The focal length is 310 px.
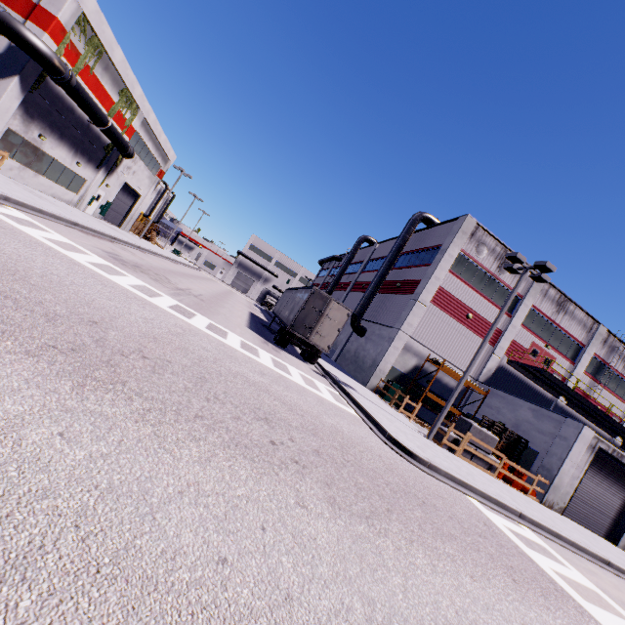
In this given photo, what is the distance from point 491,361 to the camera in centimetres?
2481

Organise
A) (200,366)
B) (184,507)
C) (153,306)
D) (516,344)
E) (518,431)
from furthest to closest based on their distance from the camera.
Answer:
(516,344)
(518,431)
(153,306)
(200,366)
(184,507)

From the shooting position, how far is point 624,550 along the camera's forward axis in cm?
1866

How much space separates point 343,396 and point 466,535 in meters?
7.84

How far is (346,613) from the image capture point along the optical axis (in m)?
2.69

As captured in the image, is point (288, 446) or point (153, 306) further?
point (153, 306)

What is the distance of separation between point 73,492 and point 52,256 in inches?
325

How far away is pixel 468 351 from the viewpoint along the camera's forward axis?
2450cm

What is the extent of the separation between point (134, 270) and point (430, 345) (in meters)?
20.0

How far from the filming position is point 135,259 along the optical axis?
18109 mm

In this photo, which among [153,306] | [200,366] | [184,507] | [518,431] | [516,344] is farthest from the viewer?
[516,344]

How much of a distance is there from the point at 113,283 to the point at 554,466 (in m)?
22.6

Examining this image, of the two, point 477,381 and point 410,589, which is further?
point 477,381

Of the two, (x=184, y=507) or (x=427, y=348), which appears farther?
(x=427, y=348)

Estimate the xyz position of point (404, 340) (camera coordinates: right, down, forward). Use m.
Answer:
(6.79, 2.05, 23.00)

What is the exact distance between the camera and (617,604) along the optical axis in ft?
25.8

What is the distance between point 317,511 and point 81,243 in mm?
13835

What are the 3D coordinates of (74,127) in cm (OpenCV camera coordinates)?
(-1635, -1272, 2148)

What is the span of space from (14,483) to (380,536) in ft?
13.5

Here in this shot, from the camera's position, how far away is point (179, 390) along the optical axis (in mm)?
4980

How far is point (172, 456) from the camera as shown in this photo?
131 inches

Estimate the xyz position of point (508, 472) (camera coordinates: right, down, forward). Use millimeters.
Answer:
(10632, 8670, 16969)

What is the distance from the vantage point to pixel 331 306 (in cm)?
1772
